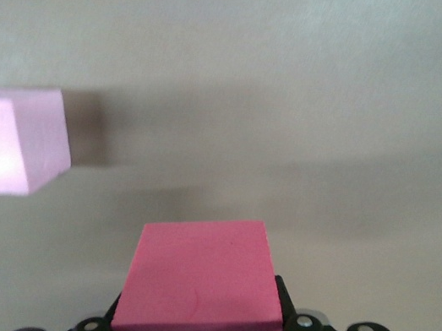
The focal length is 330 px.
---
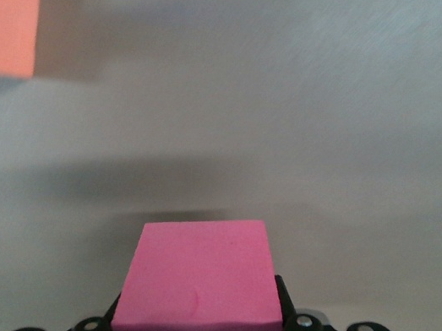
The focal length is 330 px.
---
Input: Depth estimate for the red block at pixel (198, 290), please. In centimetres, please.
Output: 12.4 centimetres
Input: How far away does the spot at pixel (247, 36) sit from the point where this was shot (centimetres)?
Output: 20.6 centimetres
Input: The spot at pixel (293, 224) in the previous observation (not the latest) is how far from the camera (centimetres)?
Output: 28.2 centimetres
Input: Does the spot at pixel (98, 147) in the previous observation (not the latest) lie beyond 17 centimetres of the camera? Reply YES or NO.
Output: YES
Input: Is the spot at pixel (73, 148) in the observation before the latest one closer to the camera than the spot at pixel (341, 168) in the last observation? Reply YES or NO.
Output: NO
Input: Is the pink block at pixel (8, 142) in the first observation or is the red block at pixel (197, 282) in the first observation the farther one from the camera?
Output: The pink block
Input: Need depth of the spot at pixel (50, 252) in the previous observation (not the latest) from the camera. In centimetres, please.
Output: 30.7 centimetres
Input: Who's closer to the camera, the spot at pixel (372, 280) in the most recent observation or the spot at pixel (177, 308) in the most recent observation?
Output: The spot at pixel (177, 308) in the most recent observation
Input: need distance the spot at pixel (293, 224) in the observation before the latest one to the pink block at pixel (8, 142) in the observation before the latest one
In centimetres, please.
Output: 22.2 centimetres
